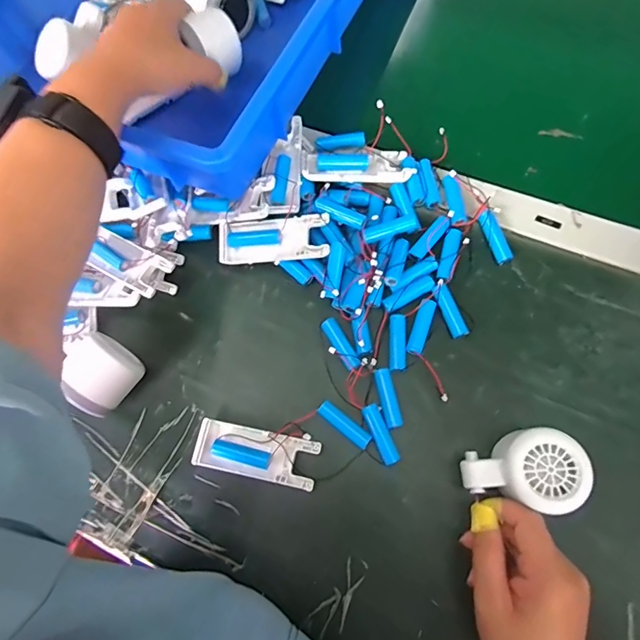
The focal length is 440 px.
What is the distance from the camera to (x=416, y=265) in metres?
0.41

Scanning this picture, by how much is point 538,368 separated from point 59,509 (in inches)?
14.29

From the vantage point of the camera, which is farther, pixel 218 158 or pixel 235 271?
pixel 235 271

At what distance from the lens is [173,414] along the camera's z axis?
40.4cm

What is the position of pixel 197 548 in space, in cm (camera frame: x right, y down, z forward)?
(-10.2, 19.0, 36.8)

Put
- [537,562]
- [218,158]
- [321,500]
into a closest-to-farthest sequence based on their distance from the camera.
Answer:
1. [537,562]
2. [218,158]
3. [321,500]

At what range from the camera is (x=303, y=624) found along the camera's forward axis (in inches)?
13.45

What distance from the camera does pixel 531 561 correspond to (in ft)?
0.96

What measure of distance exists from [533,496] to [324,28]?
43.0 centimetres

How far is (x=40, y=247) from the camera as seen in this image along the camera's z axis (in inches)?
10.66

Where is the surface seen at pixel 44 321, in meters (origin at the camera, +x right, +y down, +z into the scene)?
(-0.178, 0.001, 0.285)

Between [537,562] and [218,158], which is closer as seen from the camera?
[537,562]

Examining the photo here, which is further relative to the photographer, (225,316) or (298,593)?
(225,316)

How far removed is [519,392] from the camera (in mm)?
379

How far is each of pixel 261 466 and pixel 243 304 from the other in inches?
5.96

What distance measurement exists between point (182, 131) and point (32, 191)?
0.26 m

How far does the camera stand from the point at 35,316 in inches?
10.92

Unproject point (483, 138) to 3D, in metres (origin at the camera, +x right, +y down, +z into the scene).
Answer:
(0.166, -0.184, 0.448)

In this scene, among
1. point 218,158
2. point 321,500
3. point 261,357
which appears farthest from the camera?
point 261,357

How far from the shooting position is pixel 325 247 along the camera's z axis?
40.0 centimetres

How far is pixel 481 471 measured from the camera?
33.4 cm

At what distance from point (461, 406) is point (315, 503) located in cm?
15.0

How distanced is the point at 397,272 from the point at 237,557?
0.28 metres
